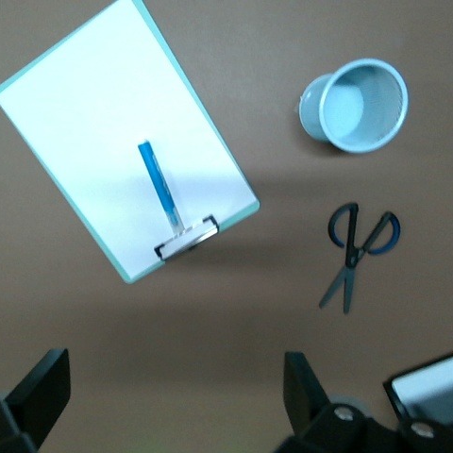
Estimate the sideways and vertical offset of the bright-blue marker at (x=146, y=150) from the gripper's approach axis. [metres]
0.059 metres to the left; 0.123 metres up
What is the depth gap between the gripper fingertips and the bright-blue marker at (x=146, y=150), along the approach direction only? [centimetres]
31.7 centimetres
